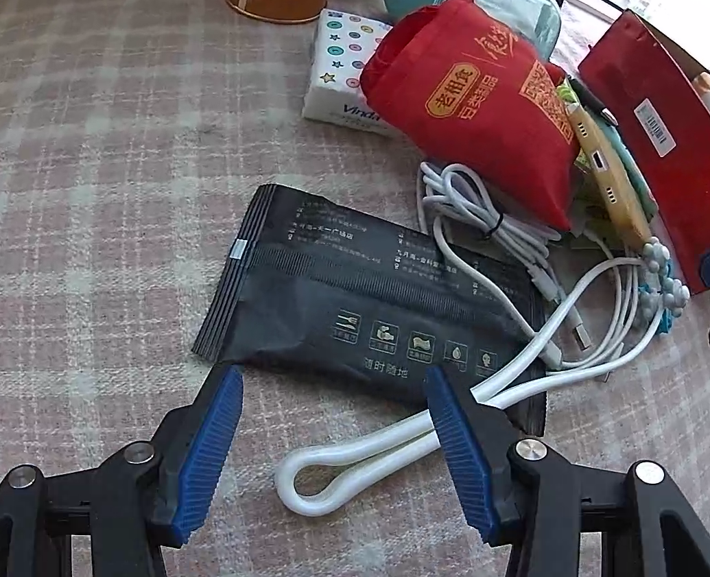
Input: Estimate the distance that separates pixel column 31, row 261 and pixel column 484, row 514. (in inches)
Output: ~6.8 inches.
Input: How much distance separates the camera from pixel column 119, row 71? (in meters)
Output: ~0.176 meters.
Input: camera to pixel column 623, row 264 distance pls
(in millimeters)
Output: ~208 millimeters.
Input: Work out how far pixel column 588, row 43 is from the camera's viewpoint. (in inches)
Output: ~15.3 inches.
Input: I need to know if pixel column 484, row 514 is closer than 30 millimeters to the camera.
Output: No.
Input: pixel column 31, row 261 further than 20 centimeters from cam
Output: No.
